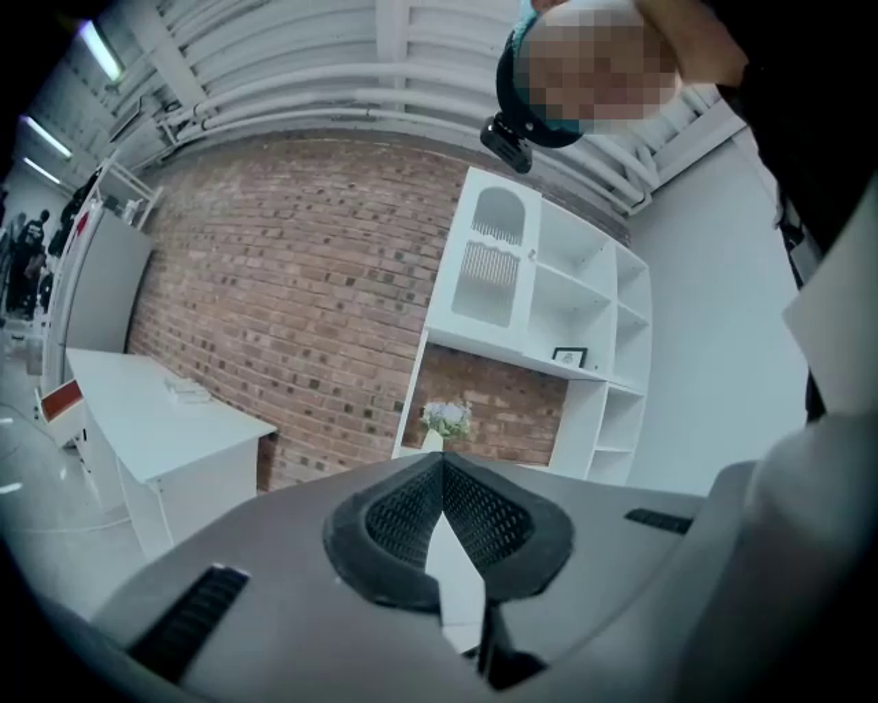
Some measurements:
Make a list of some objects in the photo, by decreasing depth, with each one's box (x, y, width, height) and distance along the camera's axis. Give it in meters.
1. white vase: [421, 428, 22, 24]; 0.654 m
2. flower bouquet: [421, 402, 51, 36]; 0.637 m
3. white cabinet: [423, 169, 229, 316]; 0.611 m

